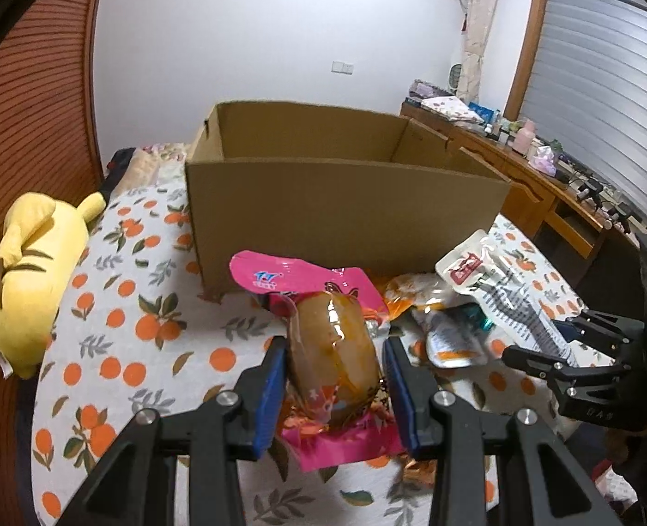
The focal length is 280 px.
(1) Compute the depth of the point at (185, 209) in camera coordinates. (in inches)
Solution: 13.3 inches
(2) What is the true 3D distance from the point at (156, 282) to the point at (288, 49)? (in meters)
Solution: 2.043 meters
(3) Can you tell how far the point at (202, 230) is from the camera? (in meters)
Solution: 0.193 meters
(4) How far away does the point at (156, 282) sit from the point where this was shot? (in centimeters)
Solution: 23.9 centimeters
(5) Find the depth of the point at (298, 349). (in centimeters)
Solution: 10.5 centimeters
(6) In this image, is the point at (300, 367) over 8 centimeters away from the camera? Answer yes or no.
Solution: yes
